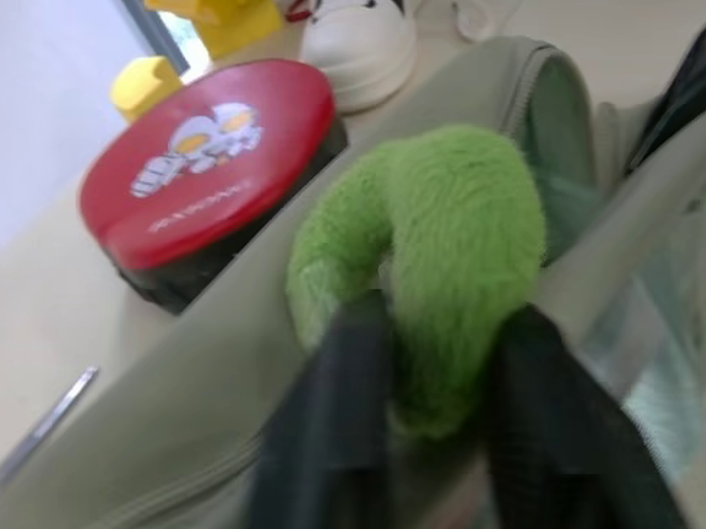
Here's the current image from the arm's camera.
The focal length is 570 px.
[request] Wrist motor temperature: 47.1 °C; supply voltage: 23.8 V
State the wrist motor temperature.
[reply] 47.1 °C
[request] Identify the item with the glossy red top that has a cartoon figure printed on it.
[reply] It looks like a small case or container with a red lid and a black base.
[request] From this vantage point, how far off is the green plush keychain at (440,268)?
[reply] Approximately 3.1 inches.
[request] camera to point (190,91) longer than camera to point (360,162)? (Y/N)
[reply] Y.
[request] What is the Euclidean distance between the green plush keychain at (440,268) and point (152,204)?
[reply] Approximately 11.9 inches.
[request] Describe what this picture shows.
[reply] A gripper is at a fuzzy green curved object above a grey-green zippered fabric bag, with a red-lidded case, a white shoe-like item and yellow objects on the pale surface behind.
